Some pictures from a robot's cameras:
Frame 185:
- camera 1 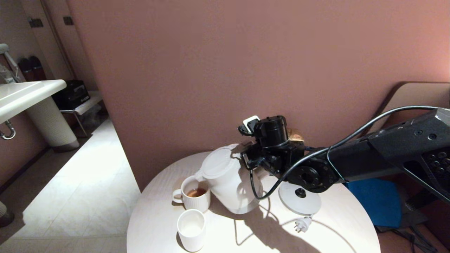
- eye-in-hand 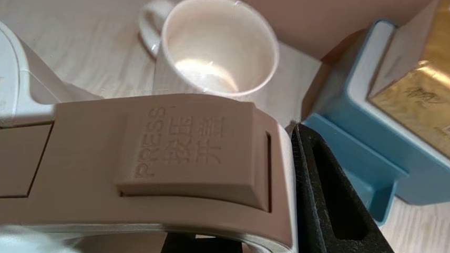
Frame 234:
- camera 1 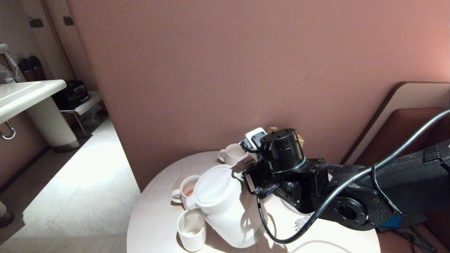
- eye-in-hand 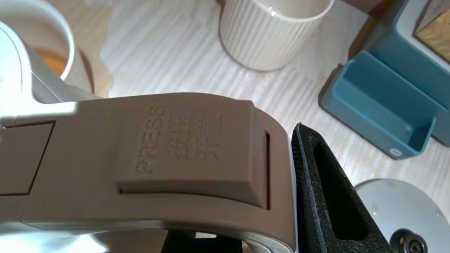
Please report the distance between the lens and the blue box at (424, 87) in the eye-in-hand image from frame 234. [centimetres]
33.9 cm.
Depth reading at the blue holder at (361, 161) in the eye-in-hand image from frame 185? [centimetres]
32.7 cm.
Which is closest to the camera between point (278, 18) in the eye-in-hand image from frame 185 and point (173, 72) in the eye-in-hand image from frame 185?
Point (173, 72) in the eye-in-hand image from frame 185.
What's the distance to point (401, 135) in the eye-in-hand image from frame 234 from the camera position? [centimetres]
37.5 cm.
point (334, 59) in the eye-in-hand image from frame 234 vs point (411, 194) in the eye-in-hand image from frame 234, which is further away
Point (334, 59) in the eye-in-hand image from frame 234.
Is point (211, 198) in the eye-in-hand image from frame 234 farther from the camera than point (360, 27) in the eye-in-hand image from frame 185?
No.
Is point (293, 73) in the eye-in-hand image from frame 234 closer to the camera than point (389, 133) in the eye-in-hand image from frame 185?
No.
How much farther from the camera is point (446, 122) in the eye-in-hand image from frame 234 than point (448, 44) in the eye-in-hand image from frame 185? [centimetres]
11.3 cm.
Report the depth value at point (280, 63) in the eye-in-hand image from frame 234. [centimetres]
33.7 cm.
